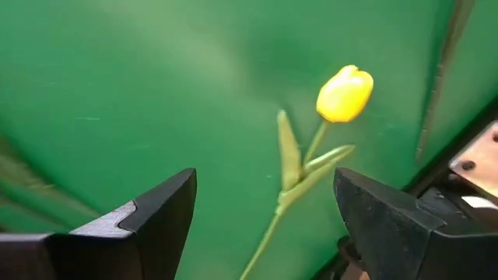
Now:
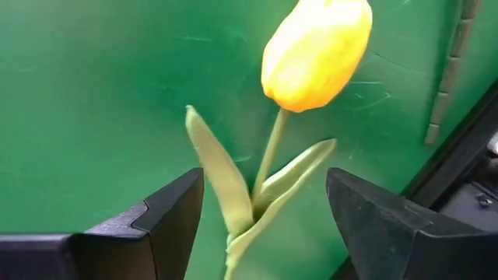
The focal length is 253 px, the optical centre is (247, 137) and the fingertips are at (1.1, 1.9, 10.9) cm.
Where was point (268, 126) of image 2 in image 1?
[317, 129]
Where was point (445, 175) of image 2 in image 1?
[425, 182]
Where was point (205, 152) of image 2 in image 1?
[284, 134]
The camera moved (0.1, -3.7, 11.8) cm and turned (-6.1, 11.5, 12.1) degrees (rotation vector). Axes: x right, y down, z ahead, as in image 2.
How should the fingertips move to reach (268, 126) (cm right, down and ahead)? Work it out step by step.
In image 1: (317, 129)
Lens distortion: small
Without the rotation = (317, 129) rotated by (6.1, -11.5, -12.1) degrees = (259, 94)
Disparity in y = 94 - 126 = -32 px
Pixels from centre = 94 - 137 = -43 px
Depth = (focal length * move down - pixels from centre * move ahead) / disparity = (253 * (-3.7) - (-43) * 11.8) / (-32) = (-936.1 - (-507.4)) / (-32) = -428.7 / (-32) = 13.4 cm
Right of the camera = (x - centre x) * depth / focal length = (268 - 247) * 13.4 / 253 = 1.1 cm
Down from the camera = (y - centre y) * depth / focal length = (126 - 137) * 13.4 / 253 = -0.6 cm
From the fingertips = (right, down, depth) - fingertips = (1.1, -0.6, 13.4) - (1.1, 1.9, 10.9) = (0.0, -2.5, 2.5) cm
Between the fingers? no
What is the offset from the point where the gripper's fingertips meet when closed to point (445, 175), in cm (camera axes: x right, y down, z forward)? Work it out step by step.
In image 1: (425, 182)
Lens distortion: small
Without the rotation = (425, 182) rotated by (6.1, -11.5, -12.1) degrees = (359, 123)
Disparity in x = 359 - 445 = -86 px
Pixels from centre = 359 - 247 = 112 px
Depth = (focal length * move right - pixels from centre * move ahead) / disparity = (253 * 0.1 - 112 * 11.8) / (-86) = (25.3 - 1321.6) / (-86) = -1296.3 / (-86) = 15.1 cm
Right of the camera ~ 12.0 cm
Down from the camera ~ 2.3 cm
From the fingertips = (right, down, depth) - fingertips = (12.0, 2.3, 15.1) - (1.1, 1.9, 10.9) = (10.9, 0.4, 4.2) cm
Between the fingers? no
